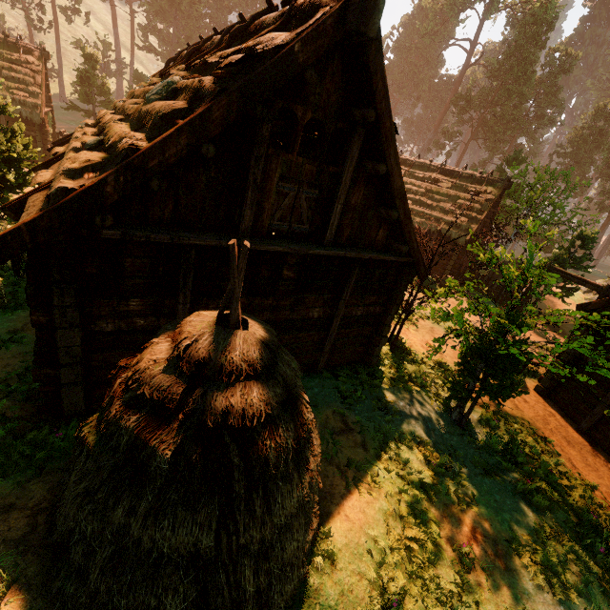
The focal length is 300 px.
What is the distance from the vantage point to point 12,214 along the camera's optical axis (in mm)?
5371

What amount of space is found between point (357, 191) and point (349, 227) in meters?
0.84

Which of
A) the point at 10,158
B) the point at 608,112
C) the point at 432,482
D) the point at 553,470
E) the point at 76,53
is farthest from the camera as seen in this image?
the point at 76,53

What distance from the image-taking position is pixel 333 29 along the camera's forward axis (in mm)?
4633

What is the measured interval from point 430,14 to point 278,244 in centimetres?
6137

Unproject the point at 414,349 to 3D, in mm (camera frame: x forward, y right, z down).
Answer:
(11938, 4271, 1735)

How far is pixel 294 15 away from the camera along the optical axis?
543 centimetres

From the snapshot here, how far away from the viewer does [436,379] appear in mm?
10680

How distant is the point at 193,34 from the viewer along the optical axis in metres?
48.8

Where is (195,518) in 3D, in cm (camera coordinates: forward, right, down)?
(275, -98, 193)

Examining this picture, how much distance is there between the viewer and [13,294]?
9.08 m

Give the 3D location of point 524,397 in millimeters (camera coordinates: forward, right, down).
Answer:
(10773, 7760, 3283)

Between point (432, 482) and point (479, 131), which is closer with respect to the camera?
point (432, 482)

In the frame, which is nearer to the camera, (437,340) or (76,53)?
(437,340)

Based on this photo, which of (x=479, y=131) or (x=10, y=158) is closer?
(x=10, y=158)

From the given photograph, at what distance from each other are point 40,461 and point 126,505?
2.86 metres

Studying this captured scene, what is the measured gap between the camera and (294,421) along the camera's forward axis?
329 cm

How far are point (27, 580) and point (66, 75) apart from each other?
268ft

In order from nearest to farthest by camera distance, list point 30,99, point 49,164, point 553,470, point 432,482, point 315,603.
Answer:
point 315,603 < point 432,482 < point 553,470 < point 49,164 < point 30,99

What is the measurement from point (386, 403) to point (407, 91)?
67689 millimetres

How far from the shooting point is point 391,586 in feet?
14.8

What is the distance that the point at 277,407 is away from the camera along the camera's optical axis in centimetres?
318

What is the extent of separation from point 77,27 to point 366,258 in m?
96.7
